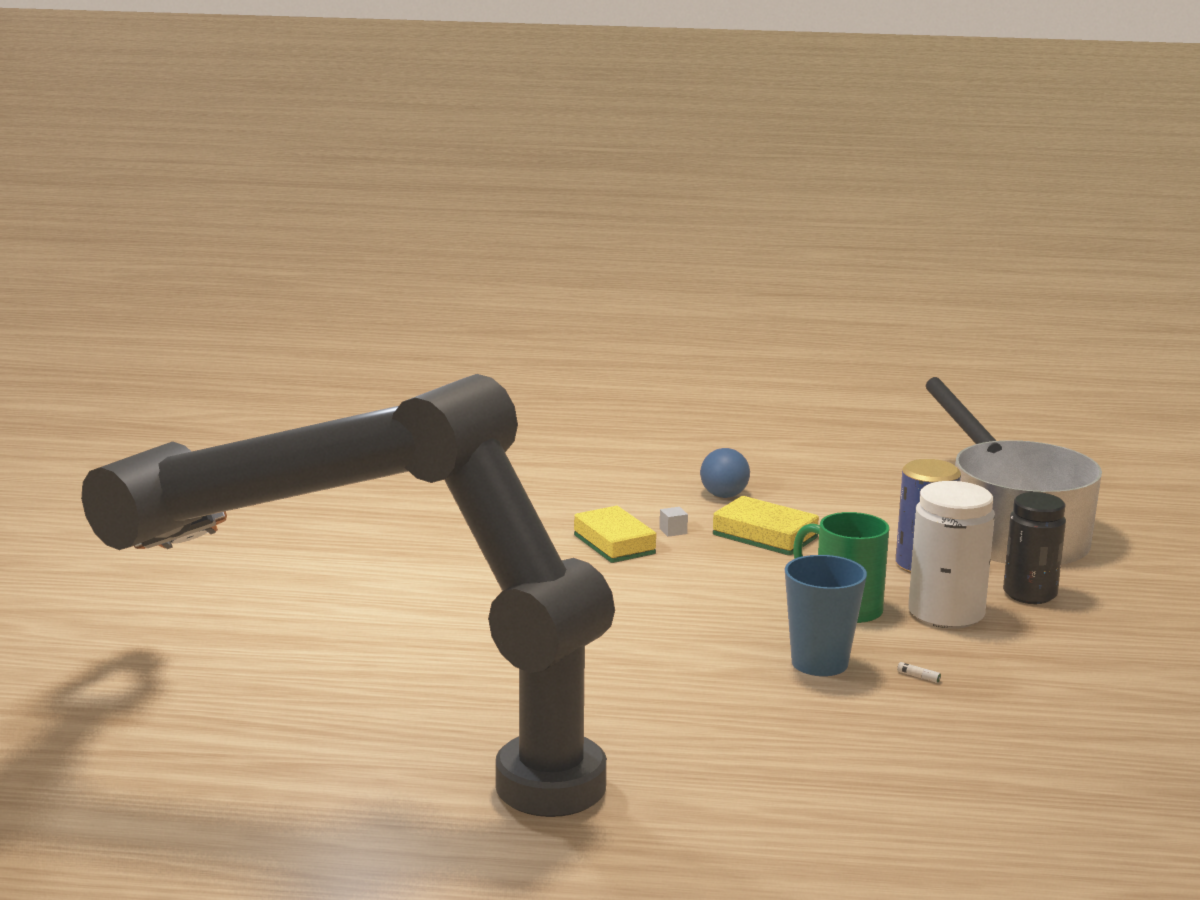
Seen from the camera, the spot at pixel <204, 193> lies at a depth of 3.90 meters.
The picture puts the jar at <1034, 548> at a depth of 2.03 meters.
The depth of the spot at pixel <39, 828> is 1.60 meters.
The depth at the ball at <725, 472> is 2.30 meters.
